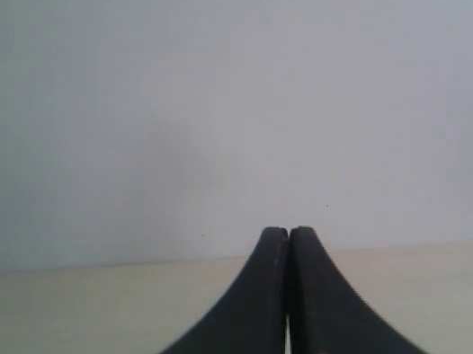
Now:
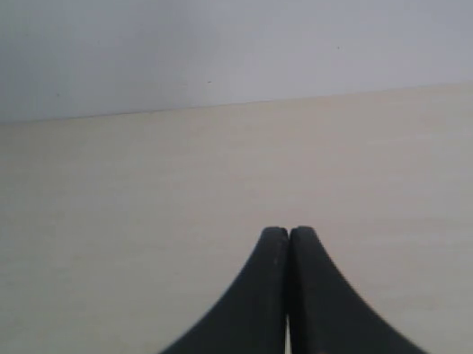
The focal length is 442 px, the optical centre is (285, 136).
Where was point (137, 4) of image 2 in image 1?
[143, 164]
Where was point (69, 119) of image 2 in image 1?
[59, 273]
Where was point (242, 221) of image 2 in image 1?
out of view
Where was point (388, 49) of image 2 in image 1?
[375, 210]
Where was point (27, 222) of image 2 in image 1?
out of view
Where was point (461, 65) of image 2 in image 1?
[445, 227]
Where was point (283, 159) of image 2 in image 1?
hidden
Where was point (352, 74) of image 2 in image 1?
[342, 232]
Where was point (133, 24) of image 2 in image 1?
[137, 182]
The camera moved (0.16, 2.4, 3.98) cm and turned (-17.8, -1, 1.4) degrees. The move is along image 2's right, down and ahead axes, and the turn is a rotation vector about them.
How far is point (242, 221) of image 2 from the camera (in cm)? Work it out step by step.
Match in image 1: out of view, so can't triangulate
Depth by eye ≈ 45.8 cm
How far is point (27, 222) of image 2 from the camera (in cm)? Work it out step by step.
Match in image 1: out of view, so can't triangulate
Depth by eye ≈ 49.0 cm
